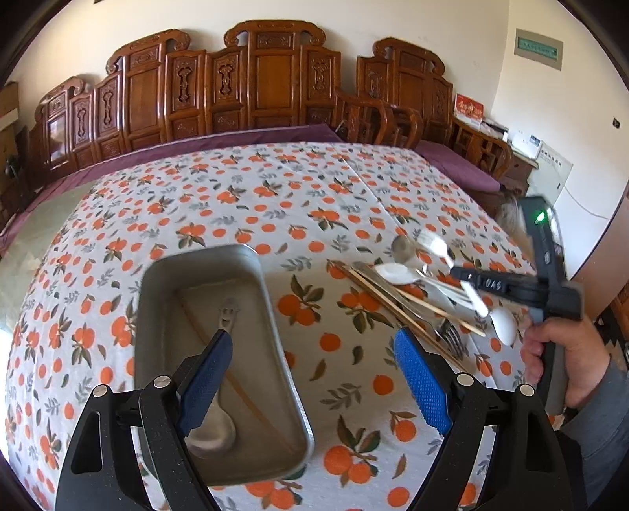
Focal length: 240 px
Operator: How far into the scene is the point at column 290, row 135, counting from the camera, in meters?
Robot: 0.979
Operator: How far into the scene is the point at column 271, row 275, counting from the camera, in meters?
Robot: 0.281
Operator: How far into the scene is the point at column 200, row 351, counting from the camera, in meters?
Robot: 0.206
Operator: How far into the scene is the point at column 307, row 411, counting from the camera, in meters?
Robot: 0.180
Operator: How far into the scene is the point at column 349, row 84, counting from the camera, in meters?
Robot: 1.061
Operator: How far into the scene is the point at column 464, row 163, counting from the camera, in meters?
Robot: 1.012
